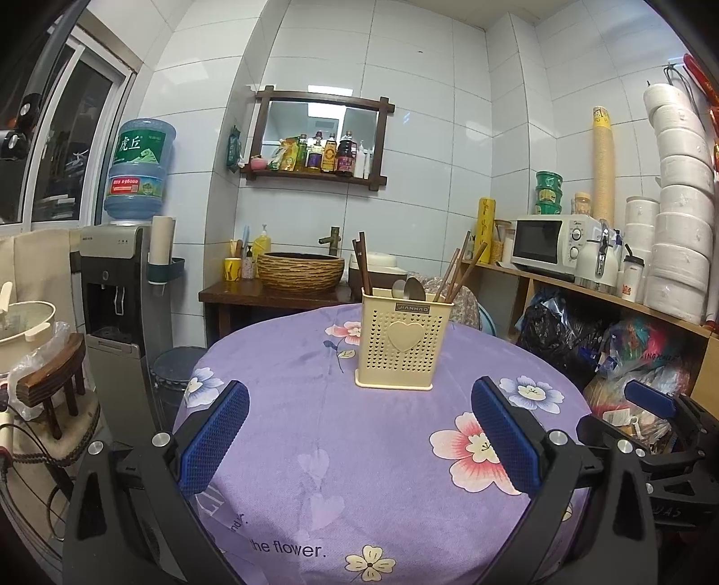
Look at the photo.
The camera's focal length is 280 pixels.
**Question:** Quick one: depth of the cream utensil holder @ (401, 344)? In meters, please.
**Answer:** Roughly 0.425m from the viewpoint.

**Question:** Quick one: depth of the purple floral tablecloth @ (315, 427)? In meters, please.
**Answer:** Roughly 0.324m from the viewpoint.

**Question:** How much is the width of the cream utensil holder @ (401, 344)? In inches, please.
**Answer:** Approximately 5.1in.

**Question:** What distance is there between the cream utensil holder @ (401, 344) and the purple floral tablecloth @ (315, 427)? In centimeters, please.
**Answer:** Somewhere around 18.4cm.

